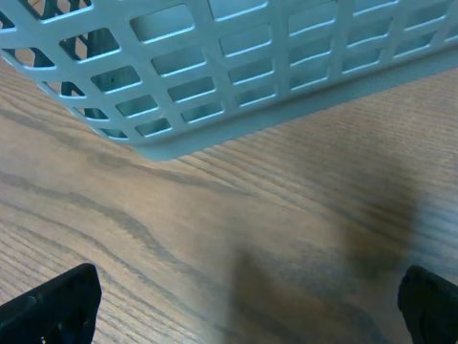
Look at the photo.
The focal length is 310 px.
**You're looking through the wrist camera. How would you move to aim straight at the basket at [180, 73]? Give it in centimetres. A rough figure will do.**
3 centimeters left and 5 centimeters up

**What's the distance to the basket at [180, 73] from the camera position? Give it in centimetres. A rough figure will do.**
About 16 centimeters

